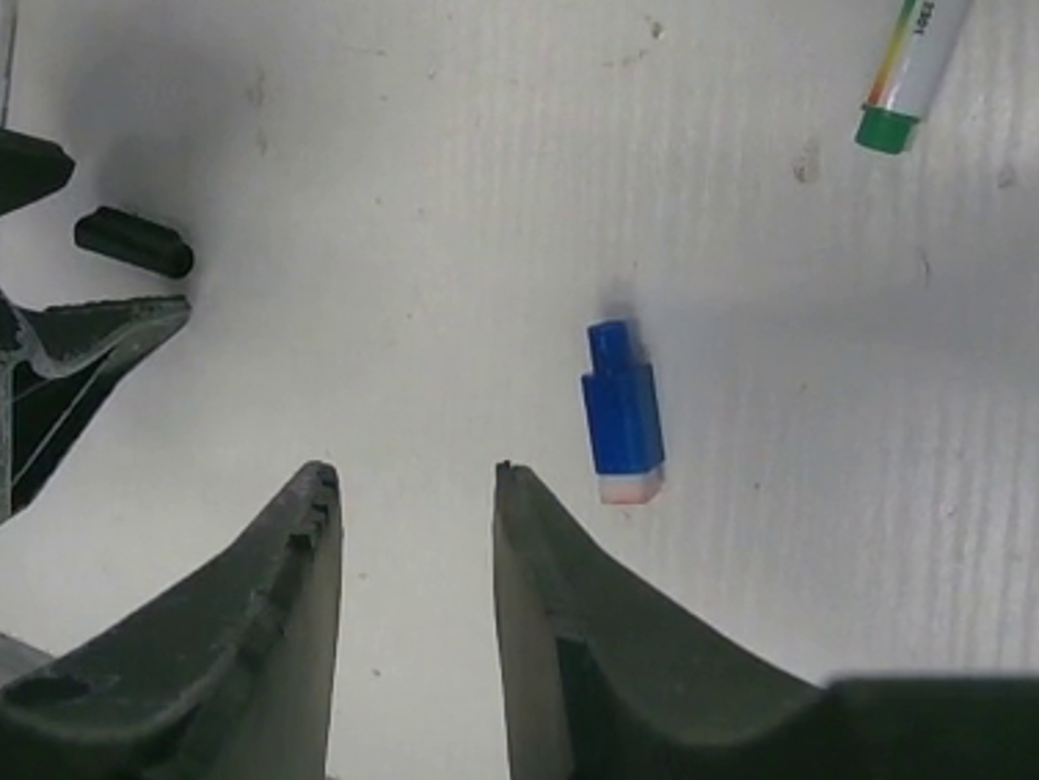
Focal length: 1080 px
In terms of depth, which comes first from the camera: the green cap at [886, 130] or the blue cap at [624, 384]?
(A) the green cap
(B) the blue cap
A
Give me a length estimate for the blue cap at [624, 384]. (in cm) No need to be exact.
3 cm
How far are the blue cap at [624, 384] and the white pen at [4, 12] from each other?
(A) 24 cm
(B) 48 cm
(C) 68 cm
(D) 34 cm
A
